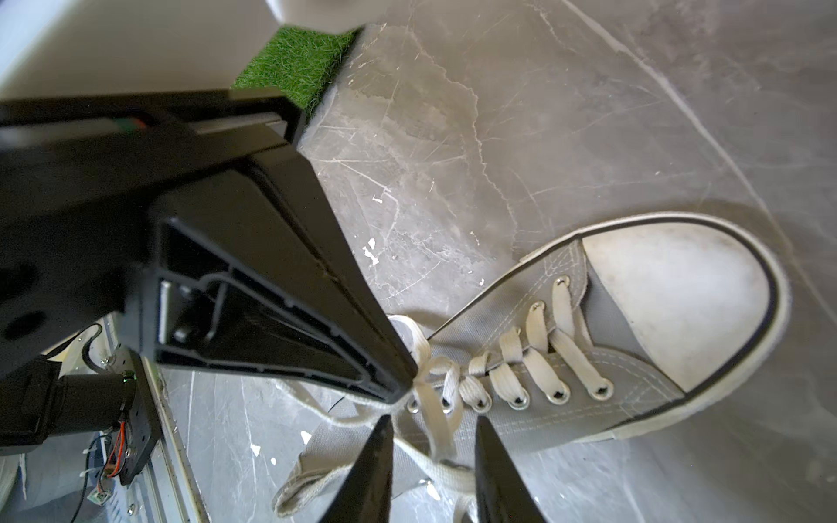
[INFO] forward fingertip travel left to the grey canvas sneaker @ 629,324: 1.4 inches
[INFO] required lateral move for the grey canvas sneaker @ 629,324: right
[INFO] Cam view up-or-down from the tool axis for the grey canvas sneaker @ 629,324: up
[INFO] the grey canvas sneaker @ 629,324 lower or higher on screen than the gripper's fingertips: higher
